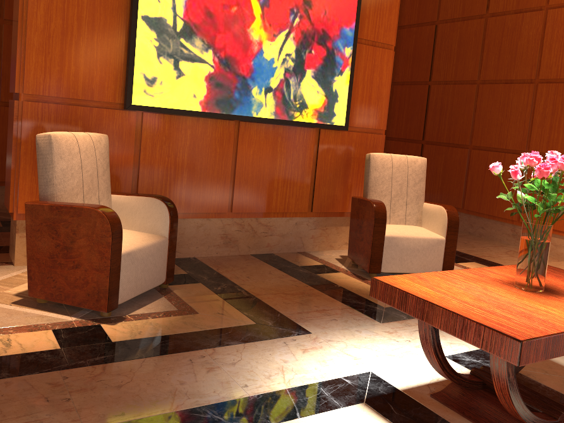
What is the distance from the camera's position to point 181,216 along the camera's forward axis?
4422 millimetres

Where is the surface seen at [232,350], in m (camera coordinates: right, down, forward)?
(-0.24, 0.68, 2.82)

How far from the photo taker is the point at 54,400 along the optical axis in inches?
87.1

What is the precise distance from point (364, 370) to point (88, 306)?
4.93 feet

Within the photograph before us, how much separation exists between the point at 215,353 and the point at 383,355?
86cm

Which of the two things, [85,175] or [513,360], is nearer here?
[513,360]

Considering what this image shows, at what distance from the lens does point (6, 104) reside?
5.60m

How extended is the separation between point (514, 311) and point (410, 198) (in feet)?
9.19

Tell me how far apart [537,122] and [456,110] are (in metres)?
1.17

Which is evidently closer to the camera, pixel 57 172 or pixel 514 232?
pixel 57 172

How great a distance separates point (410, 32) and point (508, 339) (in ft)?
21.9

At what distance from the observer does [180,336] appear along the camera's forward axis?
116 inches

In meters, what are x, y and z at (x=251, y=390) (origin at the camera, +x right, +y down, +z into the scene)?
(-0.13, 0.76, 2.43)

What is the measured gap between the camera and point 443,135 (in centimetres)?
721

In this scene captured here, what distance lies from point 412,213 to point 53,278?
2.93 metres

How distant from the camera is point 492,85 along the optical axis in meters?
6.55

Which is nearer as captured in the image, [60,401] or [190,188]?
[60,401]

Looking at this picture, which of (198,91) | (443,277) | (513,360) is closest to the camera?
(513,360)

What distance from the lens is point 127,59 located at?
393 centimetres

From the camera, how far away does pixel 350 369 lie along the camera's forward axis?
2720mm

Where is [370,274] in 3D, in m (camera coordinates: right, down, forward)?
(0.70, 0.50, 4.42)

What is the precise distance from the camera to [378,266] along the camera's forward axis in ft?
14.4

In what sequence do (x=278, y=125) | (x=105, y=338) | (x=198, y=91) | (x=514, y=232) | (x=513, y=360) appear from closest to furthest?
(x=513, y=360)
(x=105, y=338)
(x=198, y=91)
(x=278, y=125)
(x=514, y=232)
